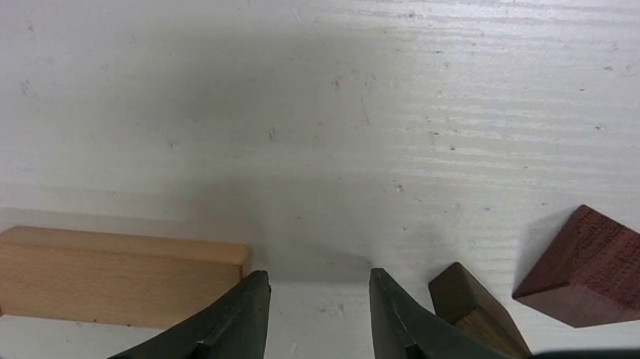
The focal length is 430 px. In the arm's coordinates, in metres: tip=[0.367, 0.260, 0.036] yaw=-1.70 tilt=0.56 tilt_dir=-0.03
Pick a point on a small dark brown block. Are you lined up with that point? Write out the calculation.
Small dark brown block: at (463, 302)
Where the gripper would land: (321, 270)
Error right in the picture ≈ 0.046 m
Error up in the picture ≈ 0.000 m
Picture right, in the arm's axes = (cos(yaw), sin(yaw)) = (cos(-1.70), sin(-1.70)) = (-0.129, -0.992)
Picture up, in the arm's axes = (-sin(yaw), cos(yaw)) = (0.992, -0.129)
Move = error right · picture right + error up · picture up = 0.046 · (-0.129, -0.992) + 0.000 · (0.992, -0.129) = (-0.006, -0.046) m
Target = tip + move = (0.367, 0.260) + (-0.006, -0.046) = (0.361, 0.214) m
Length of the move = √((-0.006)² + (-0.046)²) = 0.046 m
Lined up (within 0.02 m)? 0.046 ≥ 0.02, so no
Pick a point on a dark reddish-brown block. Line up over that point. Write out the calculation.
Dark reddish-brown block: at (588, 280)
Where the gripper would land: (321, 270)
Error right in the picture ≈ 0.085 m
Error up in the picture ≈ 0.006 m (as if seen from straight overhead; perspective puts the point's pixel below the landing spot)
Picture right, in the arm's axes = (cos(yaw), sin(yaw)) = (cos(-1.70), sin(-1.70)) = (-0.129, -0.992)
Picture up, in the arm's axes = (-sin(yaw), cos(yaw)) = (0.992, -0.129)
Move = error right · picture right + error up · picture up = 0.085 · (-0.129, -0.992) + 0.006 · (0.992, -0.129) = (-0.005, -0.085) m
Target = tip + move = (0.367, 0.260) + (-0.005, -0.085) = (0.362, 0.175) m
Length of the move = √((-0.005)² + (-0.085)²) = 0.085 m
Lined up to begin with (within 0.02 m)? 0.085 ≥ 0.02, so no
